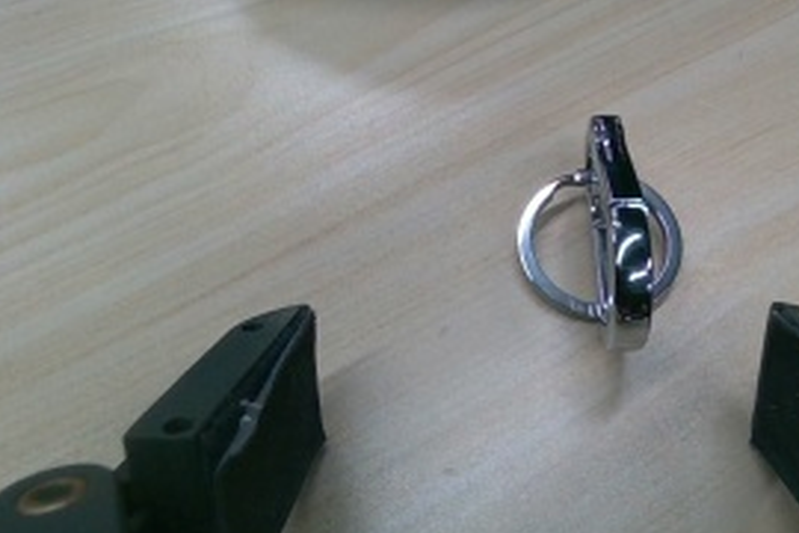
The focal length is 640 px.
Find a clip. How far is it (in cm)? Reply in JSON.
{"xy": [634, 282], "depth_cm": 9.4}
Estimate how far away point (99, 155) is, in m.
0.135
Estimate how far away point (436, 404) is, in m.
0.109
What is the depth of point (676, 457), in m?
0.105
